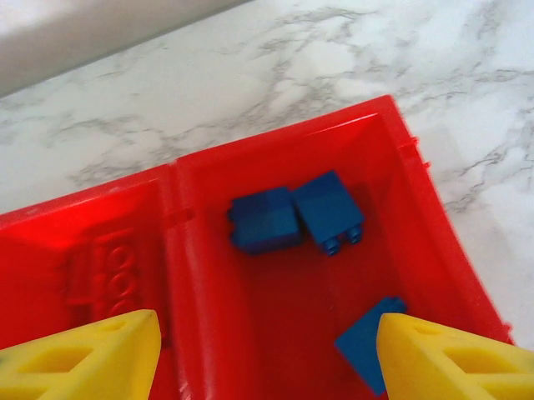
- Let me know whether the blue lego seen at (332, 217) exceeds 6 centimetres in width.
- Nope
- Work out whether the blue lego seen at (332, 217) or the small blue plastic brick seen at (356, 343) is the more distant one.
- The blue lego
